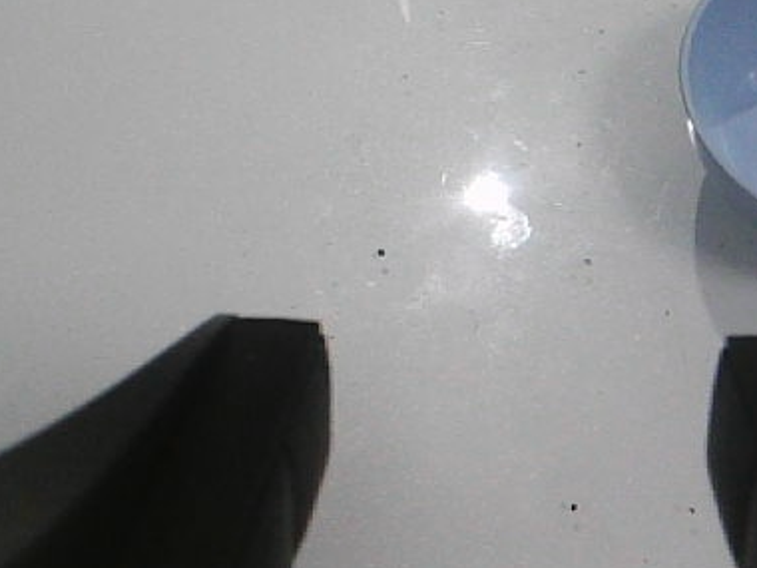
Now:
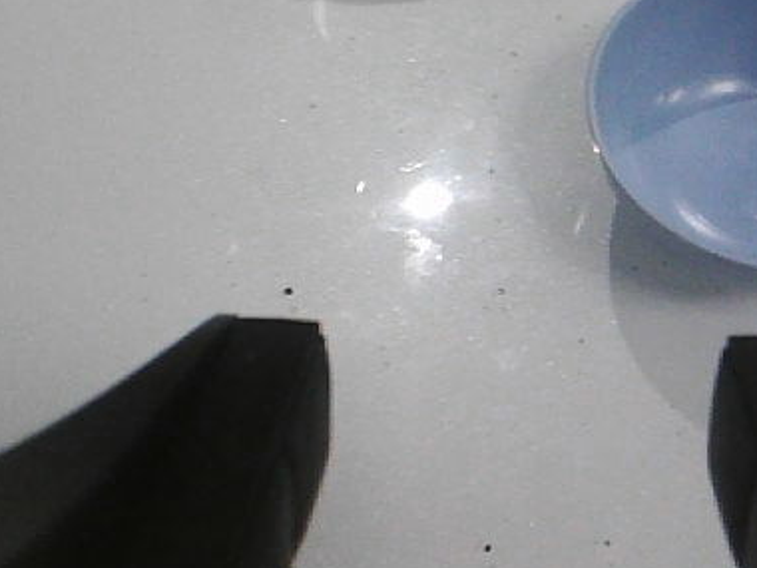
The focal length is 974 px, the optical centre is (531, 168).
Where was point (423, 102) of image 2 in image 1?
[510, 77]
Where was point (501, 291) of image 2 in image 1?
[587, 263]
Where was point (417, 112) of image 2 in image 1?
[504, 86]
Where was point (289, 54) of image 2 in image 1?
[379, 27]
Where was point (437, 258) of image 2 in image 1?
[524, 228]
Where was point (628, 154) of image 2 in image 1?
[719, 130]
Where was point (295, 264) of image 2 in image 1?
[385, 230]
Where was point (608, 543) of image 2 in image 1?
[694, 513]
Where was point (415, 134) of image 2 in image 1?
[502, 108]
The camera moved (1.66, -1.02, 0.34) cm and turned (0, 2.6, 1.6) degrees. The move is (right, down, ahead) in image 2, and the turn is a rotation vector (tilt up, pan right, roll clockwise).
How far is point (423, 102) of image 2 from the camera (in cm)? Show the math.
In image 1: (510, 77)
Lens distortion: small
Without the rotation = (510, 77) rotated by (0, -2.6, -1.6) degrees = (463, 78)
Disparity in x = 463 - 423 = 40 px
Pixels from centre = 463 - 531 = -68 px
Depth = (focal length * move right - pixels from centre * move ahead) / disparity = (974 * 1.66 - (-68) * 0.34) / 40 = (1616.84 - (-23.12)) / 40 = 1639.96 / 40 = 41.0 cm
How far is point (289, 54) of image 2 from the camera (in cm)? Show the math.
In image 1: (379, 27)
Lens distortion: small
Without the rotation = (379, 27) rotated by (0, -2.6, -1.6) degrees = (329, 31)
Disparity in x = 329 - 289 = 40 px
Pixels from centre = 329 - 531 = -202 px
Depth = (focal length * move right - pixels from centre * move ahead) / disparity = (974 * 1.66 - (-202) * 0.34) / 40 = (1616.84 - (-68.68)) / 40 = 1685.52 / 40 = 42.1 cm
